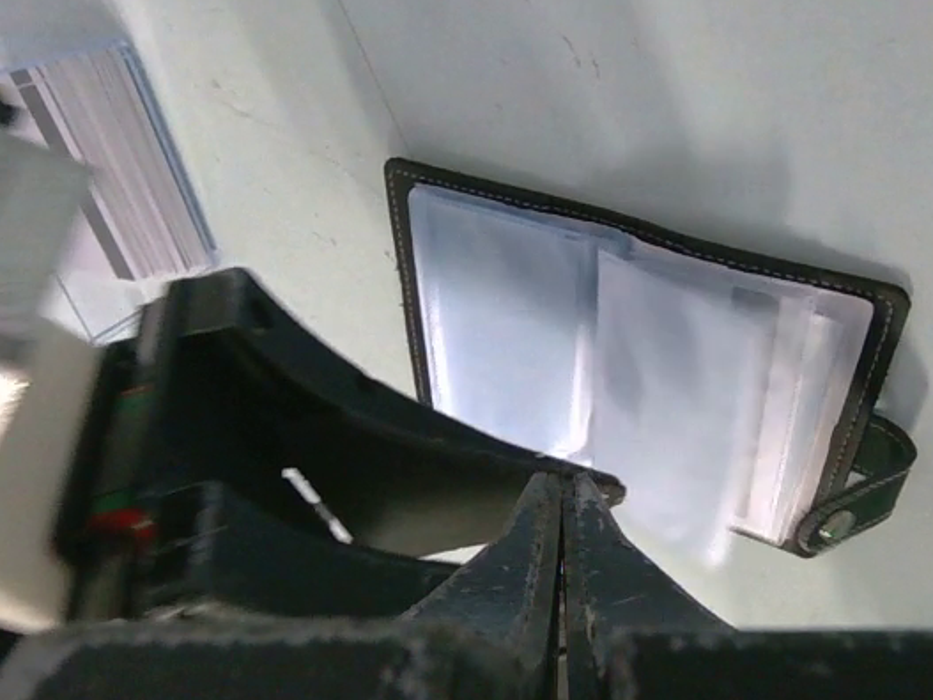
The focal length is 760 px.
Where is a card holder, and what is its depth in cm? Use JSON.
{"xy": [671, 358], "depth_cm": 22.2}
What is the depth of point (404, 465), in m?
0.188
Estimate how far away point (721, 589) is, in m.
0.285
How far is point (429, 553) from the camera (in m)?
0.219
